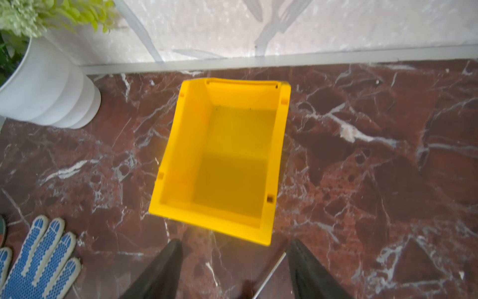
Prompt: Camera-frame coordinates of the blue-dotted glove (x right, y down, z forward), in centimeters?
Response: [-28.4, 17.7, 24.9]

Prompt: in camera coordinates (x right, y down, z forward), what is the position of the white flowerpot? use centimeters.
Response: [-26.1, -7.3, 23.9]

